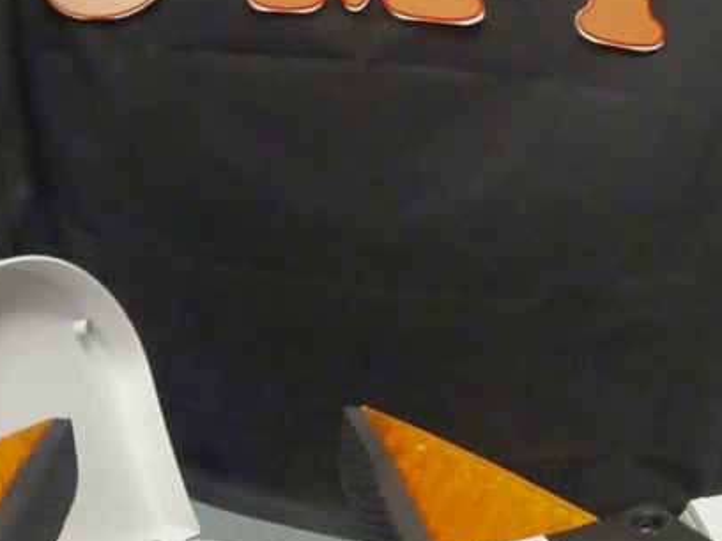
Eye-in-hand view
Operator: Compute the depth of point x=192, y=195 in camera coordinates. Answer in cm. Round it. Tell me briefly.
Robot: Relative to the camera, point x=192, y=195 sits at a depth of 107cm.
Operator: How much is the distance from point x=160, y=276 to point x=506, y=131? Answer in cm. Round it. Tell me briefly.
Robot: Point x=160, y=276 and point x=506, y=131 are 77cm apart.
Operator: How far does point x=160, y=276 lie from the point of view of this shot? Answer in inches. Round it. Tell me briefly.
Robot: Point x=160, y=276 appears at a camera distance of 45in.
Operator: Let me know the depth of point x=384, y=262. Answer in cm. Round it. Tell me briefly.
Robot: From the viewpoint of this photo, point x=384, y=262 is 107cm away.
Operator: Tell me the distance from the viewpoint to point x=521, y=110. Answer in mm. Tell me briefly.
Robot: From the viewpoint of this photo, point x=521, y=110 is 937mm away.
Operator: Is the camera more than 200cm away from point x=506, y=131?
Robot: No
